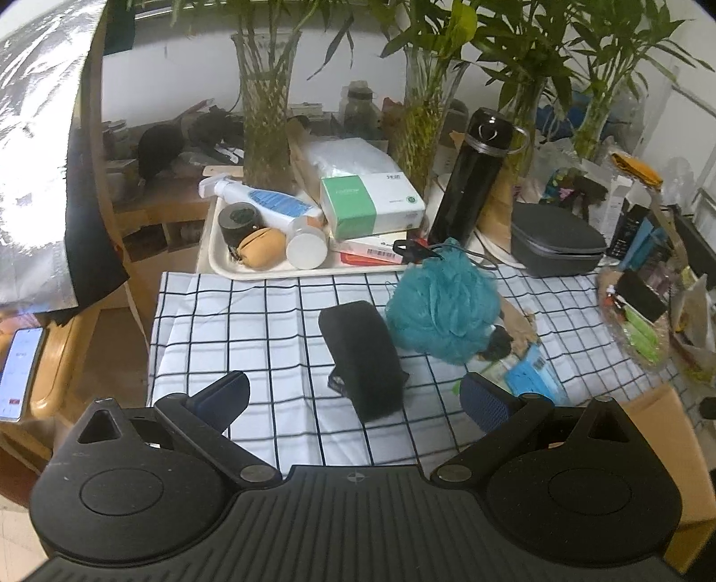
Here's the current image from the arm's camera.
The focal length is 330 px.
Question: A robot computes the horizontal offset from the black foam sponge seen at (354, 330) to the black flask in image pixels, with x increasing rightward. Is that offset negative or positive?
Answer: Positive

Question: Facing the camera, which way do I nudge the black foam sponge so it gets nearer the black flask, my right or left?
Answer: Left

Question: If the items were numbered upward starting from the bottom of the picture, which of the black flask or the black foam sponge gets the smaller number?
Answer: The black foam sponge

